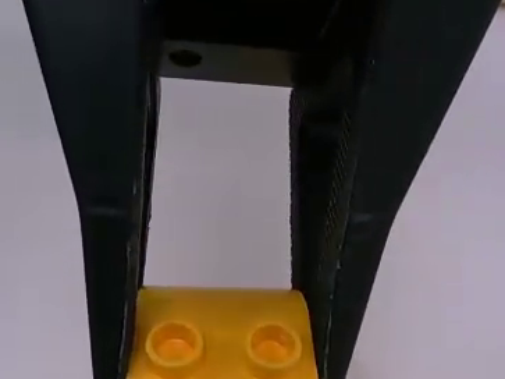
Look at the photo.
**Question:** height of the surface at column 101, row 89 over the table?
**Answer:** Roughly 22.2 centimeters.

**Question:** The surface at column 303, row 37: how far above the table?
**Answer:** Roughly 20.1 centimeters.

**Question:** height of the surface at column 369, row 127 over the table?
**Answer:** Roughly 21.7 centimeters.

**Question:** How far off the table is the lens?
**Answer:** Roughly 27.8 centimeters.

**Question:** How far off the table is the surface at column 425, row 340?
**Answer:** Roughly 0.0 centimeters.

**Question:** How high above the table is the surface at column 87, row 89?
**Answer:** Roughly 22.2 centimeters.

